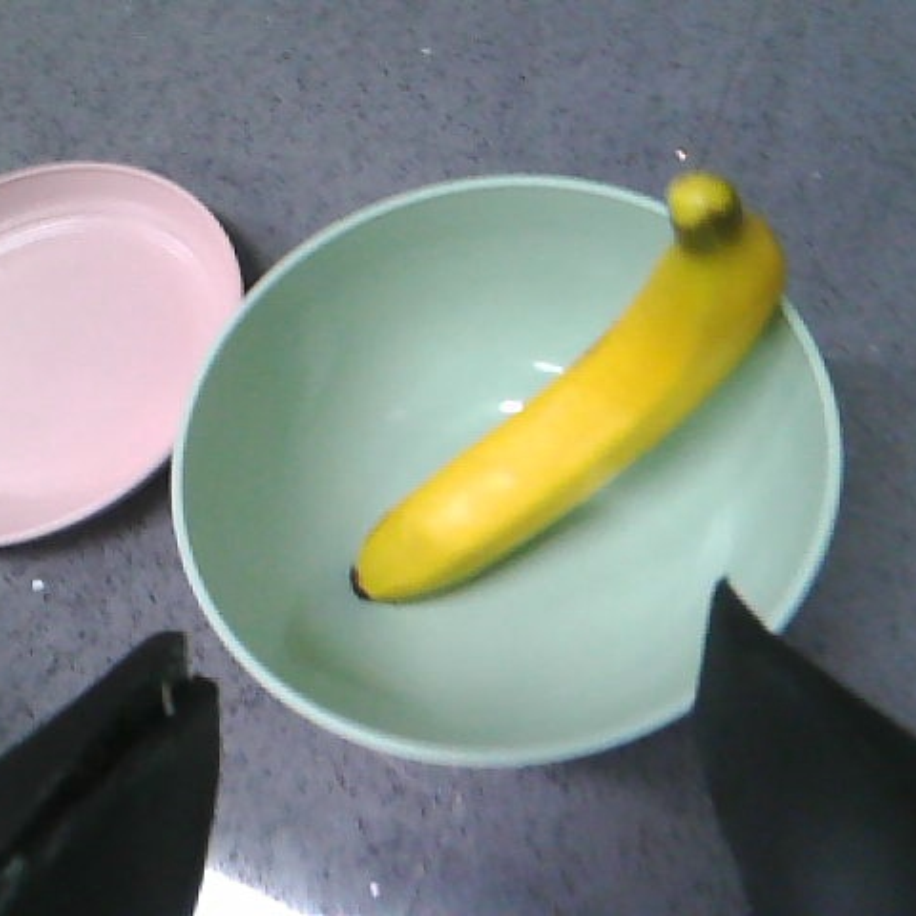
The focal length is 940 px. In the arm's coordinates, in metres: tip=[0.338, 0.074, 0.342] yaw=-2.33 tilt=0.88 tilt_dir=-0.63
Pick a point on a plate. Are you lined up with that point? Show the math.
Plate: at (20, 342)
Going straight down, the gripper lands at: (563, 867)
Gap right in the picture ≈ -0.235 m
Gap up in the picture ≈ 0.228 m
Picture right, in the arm's axes = (cos(yaw), sin(yaw)) = (cos(-2.33), sin(-2.33)) = (-0.688, -0.725)
Picture up, in the arm's axes = (-sin(yaw), cos(yaw)) = (0.725, -0.688)
Move = gap right × picture right + gap up × picture up = -0.235 × (-0.688, -0.725) + 0.228 × (0.725, -0.688) = (0.327, 0.014) m
Goal = tip + move = (0.338, 0.074) + (0.327, 0.014) = (0.665, 0.088) m
Distance to move = √(0.327² + 0.014²) = 0.327 m
Lined up (within 0.02 m)? 0.327 ≥ 0.02, so no
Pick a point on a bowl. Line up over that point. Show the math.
Bowl: at (422, 315)
Going straight down, the gripper lands at: (563, 867)
Gap right in the picture ≈ -0.035 m
Gap up in the picture ≈ 0.187 m
Picture right, in the arm's axes = (cos(yaw), sin(yaw)) = (cos(-2.33), sin(-2.33)) = (-0.688, -0.725)
Picture up, in the arm's axes = (-sin(yaw), cos(yaw)) = (0.725, -0.688)
Move = gap right × picture right + gap up × picture up = -0.035 × (-0.688, -0.725) + 0.187 × (0.725, -0.688) = (0.160, -0.103) m
Goal = tip + move = (0.338, 0.074) + (0.160, -0.103) = (0.498, -0.029) m
Distance to move = √(0.160² + (-0.103)²) = 0.190 m
Already lined up (within 0.02 m)? 0.190 ≥ 0.02, so no
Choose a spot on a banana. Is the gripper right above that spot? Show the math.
Banana: at (710, 296)
Going straight down, the gripper lands at: (563, 867)
Gap right in the picture ≈ 0.059 m
Gap up in the picture ≈ 0.138 m
Picture right, in the arm's axes = (cos(yaw), sin(yaw)) = (cos(-2.33), sin(-2.33)) = (-0.688, -0.725)
Picture up, in the arm's axes = (-sin(yaw), cos(yaw)) = (0.725, -0.688)
Move = gap right × picture right + gap up × picture up = 0.059 × (-0.688, -0.725) + 0.138 × (0.725, -0.688) = (0.059, -0.138) m
Goal = tip + move = (0.338, 0.074) + (0.059, -0.138) = (0.397, -0.064) m
Distance to move = √(0.059² + (-0.138)²) = 0.150 m
Lined up (within 0.02 m)? 0.150 ≥ 0.02, so no
